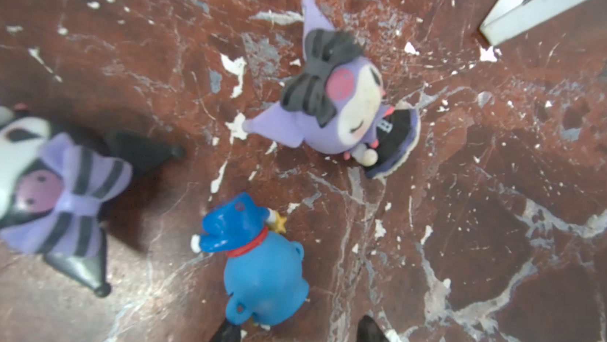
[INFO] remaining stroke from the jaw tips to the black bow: 1.1 in
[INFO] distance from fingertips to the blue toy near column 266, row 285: 0.8 in
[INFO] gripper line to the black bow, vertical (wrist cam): 3.5 in up
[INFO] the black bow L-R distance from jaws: 0.5 in to the right
